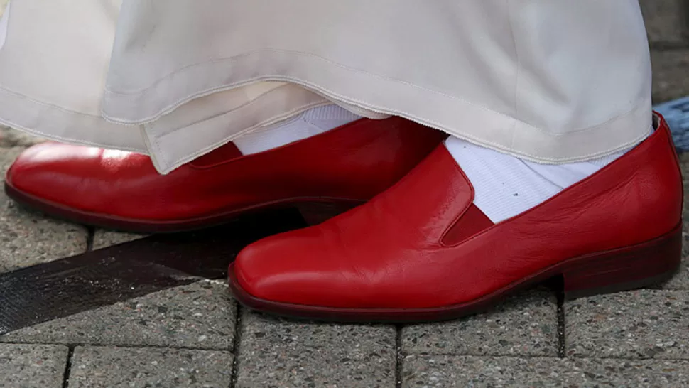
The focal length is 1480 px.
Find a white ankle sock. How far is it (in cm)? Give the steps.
Pixel: (516, 178)
Endpoints: (467, 176), (628, 149)
Apparent span = √((628 - 467)² + (176 - 149)²) = 163 px
Real span ≈ 10.2 cm
Distance from the camera = focal length × real span / apparent span = 1480 × 10.2 / 163 = 92.6 cm
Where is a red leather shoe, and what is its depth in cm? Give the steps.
Pixel: (467, 249)
Endpoints: (233, 284), (680, 209)
Apparent span = √((680 - 233)² + (284 - 209)²) = 453 px
Real span ≈ 28.7 cm
Distance from the camera = focal length × real span / apparent span = 1480 × 28.7 / 453 = 93.8 cm
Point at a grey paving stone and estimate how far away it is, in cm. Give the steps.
Pixel: (493, 330)
Endpoints: (402, 345), (557, 320)
Apparent span = √((557 - 402)² + (345 - 320)²) = 157 px
Real span ≈ 10.0 cm
Distance from the camera = focal length × real span / apparent span = 1480 × 10.0 / 157 = 94.3 cm
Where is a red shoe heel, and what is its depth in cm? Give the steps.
Pixel: (624, 268)
Endpoints: (564, 285), (680, 251)
Apparent span = √((680 - 564)² + (285 - 251)²) = 121 px
Real span ≈ 7.9 cm
Distance from the camera = focal length × real span / apparent span = 1480 × 7.9 / 121 = 96.6 cm
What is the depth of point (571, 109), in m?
0.884
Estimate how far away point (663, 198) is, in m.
0.935
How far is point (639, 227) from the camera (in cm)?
93.7
